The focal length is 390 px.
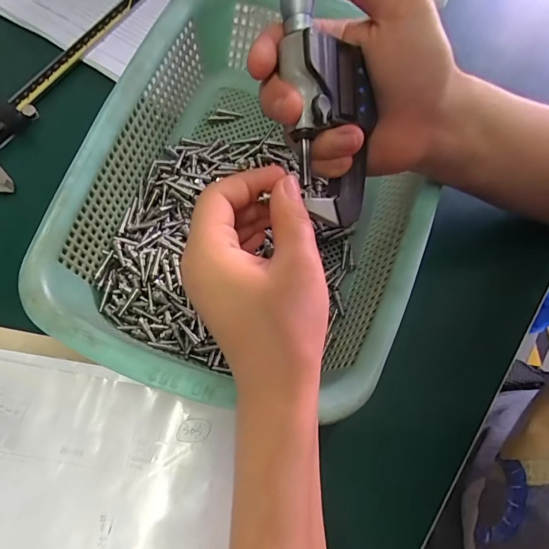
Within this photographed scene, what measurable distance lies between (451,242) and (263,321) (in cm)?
27.9

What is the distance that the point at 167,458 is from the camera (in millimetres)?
234

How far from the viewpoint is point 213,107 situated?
1.161ft

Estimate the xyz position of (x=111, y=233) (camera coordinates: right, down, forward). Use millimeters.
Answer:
(-123, -29, 284)

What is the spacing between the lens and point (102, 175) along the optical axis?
259 mm

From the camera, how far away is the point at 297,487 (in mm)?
163

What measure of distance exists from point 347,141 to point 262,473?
0.17m

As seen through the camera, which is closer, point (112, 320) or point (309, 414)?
point (309, 414)

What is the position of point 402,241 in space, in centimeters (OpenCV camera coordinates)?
(8.3, -2.0, 26.7)

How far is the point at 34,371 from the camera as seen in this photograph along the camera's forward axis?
24.1 centimetres

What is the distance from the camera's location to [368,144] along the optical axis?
0.784 feet

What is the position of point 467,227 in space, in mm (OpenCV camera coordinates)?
(172, -40, 374)

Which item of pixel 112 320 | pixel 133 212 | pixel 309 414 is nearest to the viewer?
pixel 309 414

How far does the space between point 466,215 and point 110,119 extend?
0.30 metres

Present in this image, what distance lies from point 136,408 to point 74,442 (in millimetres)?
45

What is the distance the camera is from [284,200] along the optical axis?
0.638ft

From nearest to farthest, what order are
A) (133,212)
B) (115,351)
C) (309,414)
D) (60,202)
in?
(309,414), (115,351), (60,202), (133,212)

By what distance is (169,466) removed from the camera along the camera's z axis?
0.23 metres

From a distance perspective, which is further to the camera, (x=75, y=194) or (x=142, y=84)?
(x=142, y=84)

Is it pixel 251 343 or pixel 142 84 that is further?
pixel 142 84

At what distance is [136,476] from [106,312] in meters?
0.12

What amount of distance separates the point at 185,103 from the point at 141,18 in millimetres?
131

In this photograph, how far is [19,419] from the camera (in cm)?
23.1
